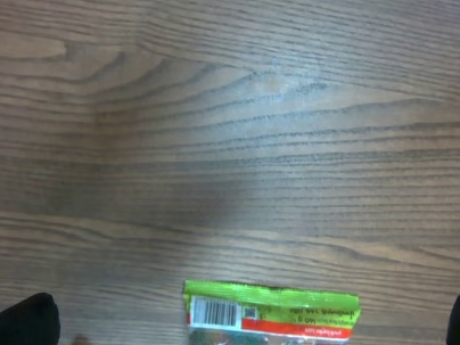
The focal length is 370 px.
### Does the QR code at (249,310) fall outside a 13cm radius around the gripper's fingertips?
Yes.

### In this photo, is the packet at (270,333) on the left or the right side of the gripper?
right

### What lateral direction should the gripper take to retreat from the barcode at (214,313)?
right

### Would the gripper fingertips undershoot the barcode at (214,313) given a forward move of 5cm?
Yes.

